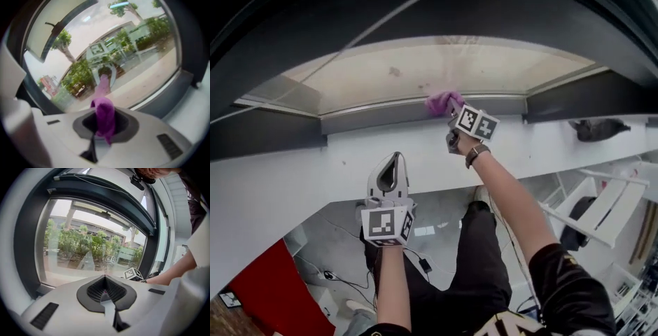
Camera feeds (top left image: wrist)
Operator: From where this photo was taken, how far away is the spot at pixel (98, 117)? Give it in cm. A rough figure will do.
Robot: 7
